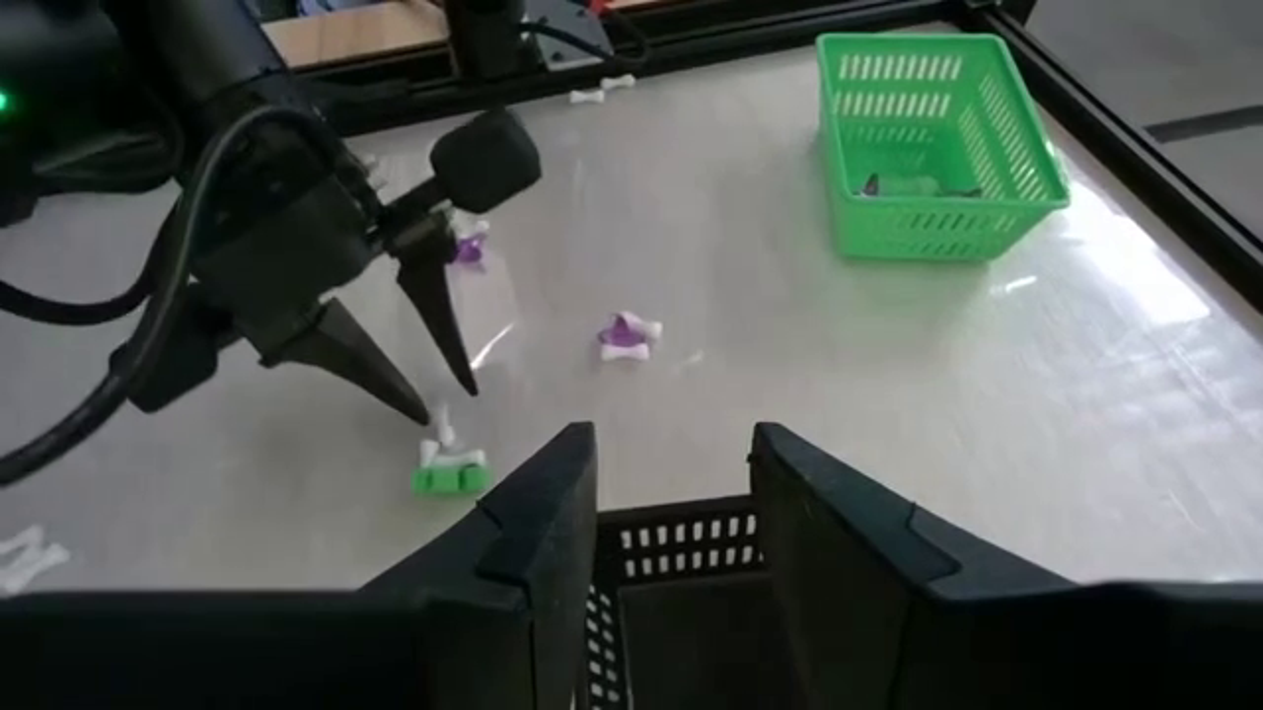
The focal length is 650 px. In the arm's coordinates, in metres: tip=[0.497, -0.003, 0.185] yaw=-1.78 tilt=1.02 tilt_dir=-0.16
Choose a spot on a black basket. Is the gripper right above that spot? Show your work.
Black basket: pixel (685, 632)
Where the gripper would land: (691, 676)
Error right in the image ≈ -0.001 m
Error up in the image ≈ 0.016 m
Image right, in the arm's axes = (cos(yaw), sin(yaw)) = (cos(-1.78), sin(-1.78)) = (-0.208, -0.978)
Image up, in the arm's axes = (-sin(yaw), cos(yaw)) = (0.978, -0.208)
Move = error right × image right + error up × image up = -0.001 × (-0.208, -0.978) + 0.016 × (0.978, -0.208) = (0.016, -0.002) m
New position = tip + move = (0.497, -0.003) + (0.016, -0.002) = (0.513, -0.005) m
Distance to move = √(0.016² + (-0.002)²) = 0.016 m
Lined up (within 0.02 m)? 0.016 < 0.02, so yes
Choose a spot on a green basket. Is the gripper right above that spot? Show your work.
Green basket: pixel (932, 127)
Where the gripper would land: (691, 676)
Error right in the image ≈ 0.177 m
Error up in the image ≈ 0.326 m
Image right, in the arm's axes = (cos(yaw), sin(yaw)) = (cos(-1.78), sin(-1.78)) = (-0.208, -0.978)
Image up, in the arm's axes = (-sin(yaw), cos(yaw)) = (0.978, -0.208)
Move = error right × image right + error up × image up = 0.177 × (-0.208, -0.978) + 0.326 × (0.978, -0.208) = (0.282, -0.241) m
New position = tip + move = (0.497, -0.003) + (0.282, -0.241) = (0.779, -0.244) m
Distance to move = √(0.282² + (-0.241)²) = 0.371 m
Lined up (within 0.02 m)? 0.371 ≥ 0.02, so no
